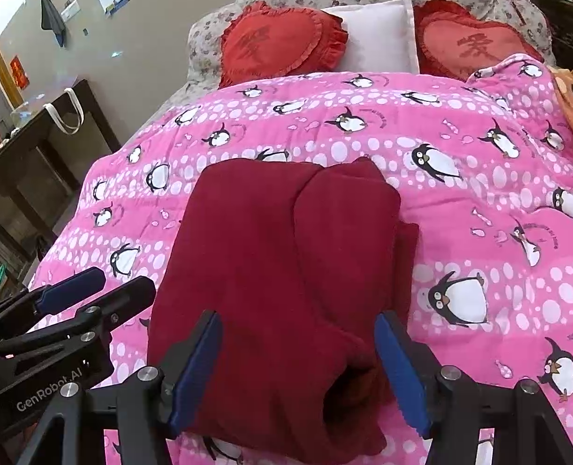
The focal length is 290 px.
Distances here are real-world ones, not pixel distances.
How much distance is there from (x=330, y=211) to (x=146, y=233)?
0.910 ft

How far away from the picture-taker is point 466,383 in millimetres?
63

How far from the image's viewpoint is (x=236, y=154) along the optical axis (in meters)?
0.36

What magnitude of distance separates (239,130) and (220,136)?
0.03 meters

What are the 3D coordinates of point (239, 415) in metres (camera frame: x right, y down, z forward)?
(-0.026, 0.098, 0.131)

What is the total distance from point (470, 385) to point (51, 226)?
2.70 m

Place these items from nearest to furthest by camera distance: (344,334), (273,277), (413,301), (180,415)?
1. (180,415)
2. (344,334)
3. (273,277)
4. (413,301)

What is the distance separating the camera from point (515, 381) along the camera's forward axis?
146mm

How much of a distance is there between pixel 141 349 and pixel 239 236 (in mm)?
163

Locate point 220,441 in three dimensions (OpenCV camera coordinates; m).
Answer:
(-0.052, 0.159, 0.174)

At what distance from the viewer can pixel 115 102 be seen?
4.719ft

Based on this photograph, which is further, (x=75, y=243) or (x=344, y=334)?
(x=75, y=243)

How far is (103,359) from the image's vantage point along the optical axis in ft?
0.30

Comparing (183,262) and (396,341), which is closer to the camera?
(396,341)

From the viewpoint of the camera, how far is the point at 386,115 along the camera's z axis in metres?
0.31

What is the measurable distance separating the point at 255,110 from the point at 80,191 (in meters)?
2.37

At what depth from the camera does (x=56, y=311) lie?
144 mm

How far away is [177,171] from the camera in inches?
15.57

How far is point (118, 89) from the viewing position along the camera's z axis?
137.4 centimetres

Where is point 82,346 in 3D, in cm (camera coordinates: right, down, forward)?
(-7.9, 4.3, 8.4)

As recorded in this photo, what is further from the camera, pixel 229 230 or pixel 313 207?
pixel 229 230

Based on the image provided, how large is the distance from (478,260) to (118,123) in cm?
201.3

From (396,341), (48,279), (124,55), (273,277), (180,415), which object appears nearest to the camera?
(180,415)
